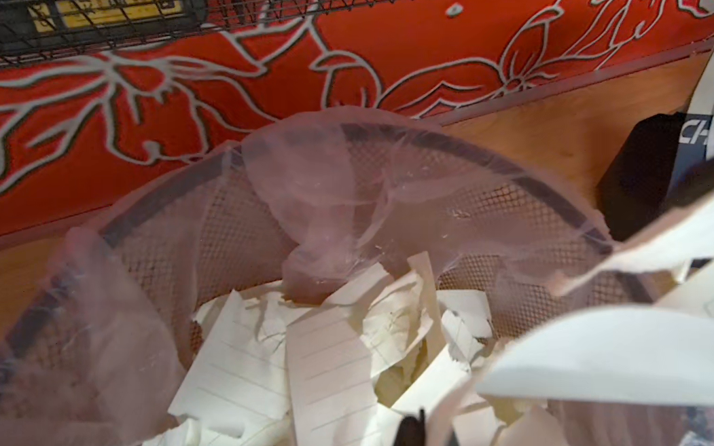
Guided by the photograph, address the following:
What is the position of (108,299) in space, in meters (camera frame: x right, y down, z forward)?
(-0.087, 0.024, 0.183)

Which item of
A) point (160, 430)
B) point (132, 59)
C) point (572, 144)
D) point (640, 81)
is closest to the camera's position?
point (160, 430)

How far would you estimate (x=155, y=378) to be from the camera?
0.218 meters

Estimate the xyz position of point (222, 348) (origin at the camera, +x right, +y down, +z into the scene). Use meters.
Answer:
(-0.061, 0.054, 0.236)

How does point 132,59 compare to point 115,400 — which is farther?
point 132,59

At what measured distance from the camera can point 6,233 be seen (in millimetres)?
504

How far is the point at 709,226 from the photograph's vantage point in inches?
2.78

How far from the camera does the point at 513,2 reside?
485 mm

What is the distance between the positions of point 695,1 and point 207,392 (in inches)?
30.81

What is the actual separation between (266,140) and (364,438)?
0.417 ft

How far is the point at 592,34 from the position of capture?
0.576 metres

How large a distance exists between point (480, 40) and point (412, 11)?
0.108 metres

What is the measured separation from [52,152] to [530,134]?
0.505 metres

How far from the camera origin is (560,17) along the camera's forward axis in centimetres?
52.7

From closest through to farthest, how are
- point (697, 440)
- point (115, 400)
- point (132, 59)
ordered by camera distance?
point (697, 440) → point (115, 400) → point (132, 59)

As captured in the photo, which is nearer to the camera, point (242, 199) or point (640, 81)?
point (242, 199)

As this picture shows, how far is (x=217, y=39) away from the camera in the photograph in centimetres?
41.3

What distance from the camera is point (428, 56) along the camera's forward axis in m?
0.508

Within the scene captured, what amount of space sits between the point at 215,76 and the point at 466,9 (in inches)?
10.52

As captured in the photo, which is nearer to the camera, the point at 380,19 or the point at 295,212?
the point at 295,212

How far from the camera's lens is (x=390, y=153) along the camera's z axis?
0.202 m

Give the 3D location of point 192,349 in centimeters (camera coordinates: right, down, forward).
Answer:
(-7.6, 5.6, 24.0)

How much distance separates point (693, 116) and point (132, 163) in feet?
1.733
